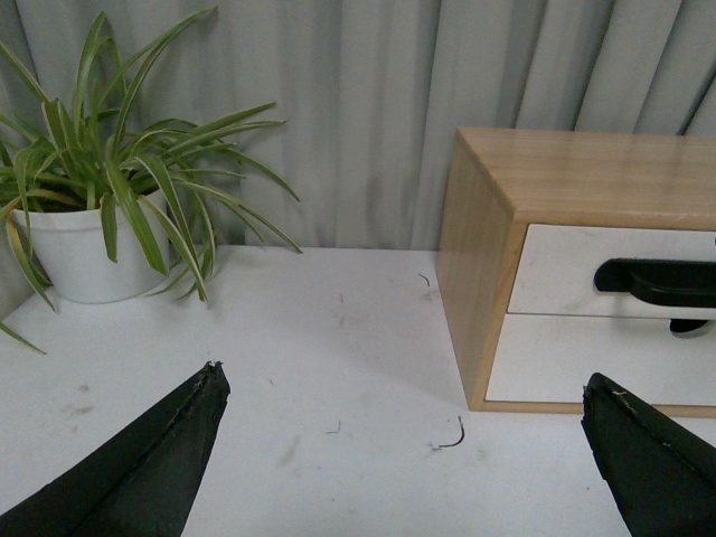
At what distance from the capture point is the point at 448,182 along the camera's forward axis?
624 millimetres

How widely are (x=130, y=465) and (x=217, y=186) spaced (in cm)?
63.5

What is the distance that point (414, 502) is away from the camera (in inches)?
13.94

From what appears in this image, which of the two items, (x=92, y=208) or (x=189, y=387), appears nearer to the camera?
(x=189, y=387)

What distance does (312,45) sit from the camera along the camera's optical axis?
0.56 meters

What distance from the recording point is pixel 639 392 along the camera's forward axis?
1.344 feet

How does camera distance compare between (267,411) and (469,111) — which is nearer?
(267,411)

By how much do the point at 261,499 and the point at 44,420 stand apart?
230 mm

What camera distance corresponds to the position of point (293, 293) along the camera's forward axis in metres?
0.61

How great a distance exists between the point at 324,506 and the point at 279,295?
304 millimetres

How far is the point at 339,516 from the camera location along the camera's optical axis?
1.125 feet

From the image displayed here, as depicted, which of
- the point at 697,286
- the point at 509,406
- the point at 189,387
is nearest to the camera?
the point at 189,387

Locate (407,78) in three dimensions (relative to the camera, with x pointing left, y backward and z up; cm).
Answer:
(-6.3, -56.7, 25.0)

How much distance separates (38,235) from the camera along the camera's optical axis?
1.640ft

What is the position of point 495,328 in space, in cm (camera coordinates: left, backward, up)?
(-11.5, -37.6, -4.5)

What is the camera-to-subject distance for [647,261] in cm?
33.9

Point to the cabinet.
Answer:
[481, 270]

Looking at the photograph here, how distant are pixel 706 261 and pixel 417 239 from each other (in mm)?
405
